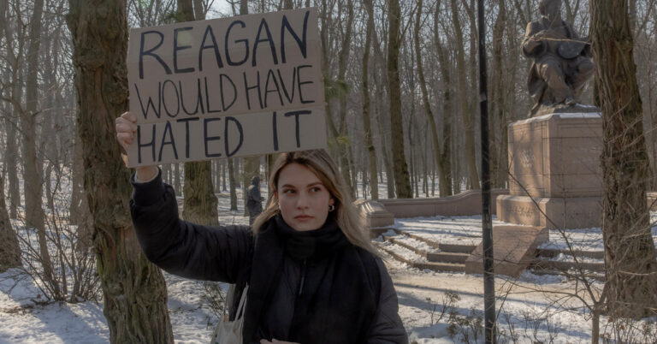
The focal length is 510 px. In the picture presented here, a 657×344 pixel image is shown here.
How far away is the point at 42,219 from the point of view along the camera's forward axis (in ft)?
23.4

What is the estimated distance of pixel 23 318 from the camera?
6250 mm

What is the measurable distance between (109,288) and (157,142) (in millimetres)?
2105

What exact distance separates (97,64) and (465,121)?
18.4m

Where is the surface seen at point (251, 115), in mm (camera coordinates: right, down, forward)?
(-300, -223, 2014)

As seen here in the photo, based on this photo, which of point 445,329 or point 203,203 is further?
point 203,203

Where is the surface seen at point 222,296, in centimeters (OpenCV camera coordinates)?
(-142, 167, 689)

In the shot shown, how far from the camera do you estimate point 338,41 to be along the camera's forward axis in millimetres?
24469

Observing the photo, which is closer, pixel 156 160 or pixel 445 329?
pixel 156 160

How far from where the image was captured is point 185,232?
5.85 ft

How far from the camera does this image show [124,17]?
12.1 ft

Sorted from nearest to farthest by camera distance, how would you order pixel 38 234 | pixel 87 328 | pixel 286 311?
pixel 286 311
pixel 87 328
pixel 38 234

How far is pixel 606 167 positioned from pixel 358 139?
127ft

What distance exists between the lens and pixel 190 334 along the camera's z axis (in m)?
5.73

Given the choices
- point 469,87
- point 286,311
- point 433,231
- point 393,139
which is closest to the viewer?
point 286,311

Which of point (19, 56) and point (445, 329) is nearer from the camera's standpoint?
point (445, 329)

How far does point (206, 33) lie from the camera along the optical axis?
6.57ft

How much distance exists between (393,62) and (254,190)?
7333 mm

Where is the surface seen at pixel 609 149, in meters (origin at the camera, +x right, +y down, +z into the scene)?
(2.75, -0.22, 5.03)

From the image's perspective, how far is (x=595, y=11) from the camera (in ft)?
17.3

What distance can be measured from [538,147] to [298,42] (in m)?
10.5

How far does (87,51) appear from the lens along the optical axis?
353 cm

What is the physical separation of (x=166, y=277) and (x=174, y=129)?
290 inches
